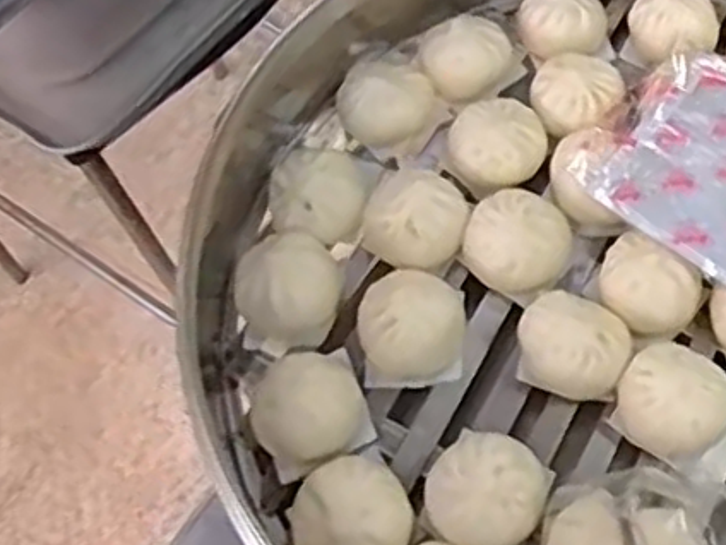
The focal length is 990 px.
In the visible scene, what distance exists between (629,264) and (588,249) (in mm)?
57

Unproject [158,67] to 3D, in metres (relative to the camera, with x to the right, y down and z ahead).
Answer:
(-0.180, -0.185, 0.905)

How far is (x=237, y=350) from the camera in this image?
0.667 metres

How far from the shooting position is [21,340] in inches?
72.27

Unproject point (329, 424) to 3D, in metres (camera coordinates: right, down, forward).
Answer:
(-0.017, 0.088, 0.606)

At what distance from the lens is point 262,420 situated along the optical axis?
60.4 cm

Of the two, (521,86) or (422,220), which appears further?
(521,86)

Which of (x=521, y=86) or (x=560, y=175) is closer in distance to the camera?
(x=560, y=175)

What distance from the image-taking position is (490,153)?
2.150 ft

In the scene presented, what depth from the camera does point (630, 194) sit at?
24.29 inches

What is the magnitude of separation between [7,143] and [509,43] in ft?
4.989

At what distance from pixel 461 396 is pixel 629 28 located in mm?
312

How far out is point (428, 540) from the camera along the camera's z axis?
1.934 feet

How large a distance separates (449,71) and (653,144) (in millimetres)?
162

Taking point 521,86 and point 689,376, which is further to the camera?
point 521,86

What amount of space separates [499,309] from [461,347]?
0.138 ft

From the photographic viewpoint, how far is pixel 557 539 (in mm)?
540

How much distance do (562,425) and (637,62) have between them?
0.948 feet

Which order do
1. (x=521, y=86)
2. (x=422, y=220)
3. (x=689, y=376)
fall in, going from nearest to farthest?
(x=689, y=376) → (x=422, y=220) → (x=521, y=86)

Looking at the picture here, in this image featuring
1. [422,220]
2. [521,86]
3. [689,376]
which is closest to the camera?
[689,376]

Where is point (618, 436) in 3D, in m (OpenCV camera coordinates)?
(0.157, 0.099, 0.602)

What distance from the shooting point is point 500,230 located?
2.079 ft

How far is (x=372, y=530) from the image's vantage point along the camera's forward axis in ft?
1.872
